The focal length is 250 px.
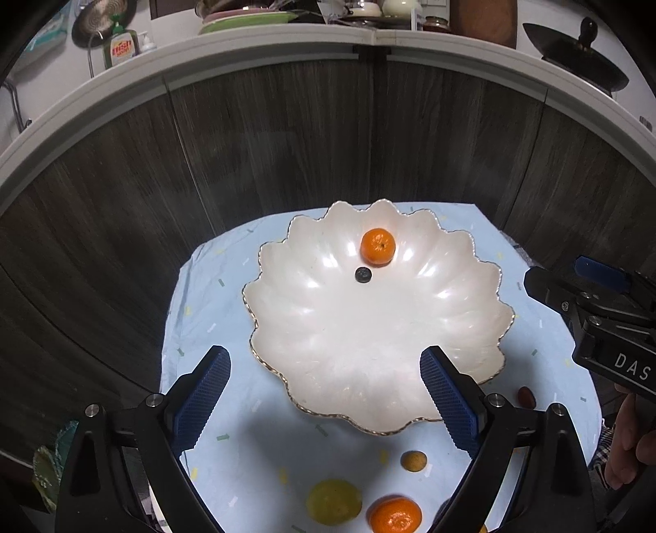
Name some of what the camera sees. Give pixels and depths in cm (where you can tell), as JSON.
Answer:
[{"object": "white counter", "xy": [263, 49]}, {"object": "yellow fruit", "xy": [334, 502]}, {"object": "light blue cloth", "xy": [230, 455], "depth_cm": 19.3}, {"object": "mandarin", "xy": [378, 246], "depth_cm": 31.1}, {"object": "blueberry", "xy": [363, 275], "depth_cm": 31.6}]

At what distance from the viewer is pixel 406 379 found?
23.7 centimetres

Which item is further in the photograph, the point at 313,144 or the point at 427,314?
the point at 313,144

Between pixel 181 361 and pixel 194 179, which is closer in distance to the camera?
pixel 181 361

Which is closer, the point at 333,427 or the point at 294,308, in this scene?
the point at 333,427

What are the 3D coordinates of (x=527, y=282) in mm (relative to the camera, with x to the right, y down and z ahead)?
(121, 2, 115)

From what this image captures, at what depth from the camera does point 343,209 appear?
330 millimetres

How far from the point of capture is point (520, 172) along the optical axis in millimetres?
333

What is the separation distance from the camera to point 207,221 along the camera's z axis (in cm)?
42.2

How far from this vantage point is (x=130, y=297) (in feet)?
1.235

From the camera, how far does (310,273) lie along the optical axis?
0.319 metres

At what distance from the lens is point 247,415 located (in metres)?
0.223

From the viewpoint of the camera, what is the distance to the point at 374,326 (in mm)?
283

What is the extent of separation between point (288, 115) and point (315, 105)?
67 mm

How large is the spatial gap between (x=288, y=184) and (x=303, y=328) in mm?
342

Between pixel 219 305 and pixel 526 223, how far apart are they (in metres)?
0.564

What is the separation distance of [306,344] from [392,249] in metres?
0.162

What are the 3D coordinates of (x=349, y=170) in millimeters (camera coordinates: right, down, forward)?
(62, -275, 600)
